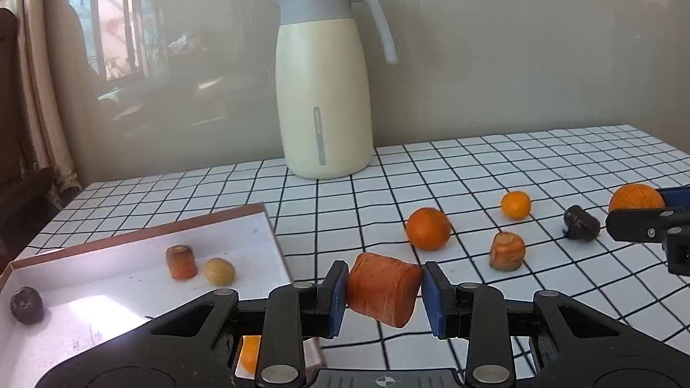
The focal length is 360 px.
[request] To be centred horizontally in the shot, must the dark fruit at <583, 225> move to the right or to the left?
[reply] left
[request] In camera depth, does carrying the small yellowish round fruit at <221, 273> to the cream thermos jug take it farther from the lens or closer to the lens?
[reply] farther
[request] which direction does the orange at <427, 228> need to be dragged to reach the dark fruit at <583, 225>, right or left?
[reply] right
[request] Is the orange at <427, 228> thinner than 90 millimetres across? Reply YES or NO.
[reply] YES.
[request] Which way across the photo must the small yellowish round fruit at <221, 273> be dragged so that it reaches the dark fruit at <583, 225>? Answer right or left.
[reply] right
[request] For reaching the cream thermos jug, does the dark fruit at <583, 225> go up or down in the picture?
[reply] up
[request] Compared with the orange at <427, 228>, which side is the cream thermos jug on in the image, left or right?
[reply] left
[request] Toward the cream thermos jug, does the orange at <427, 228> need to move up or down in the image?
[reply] up
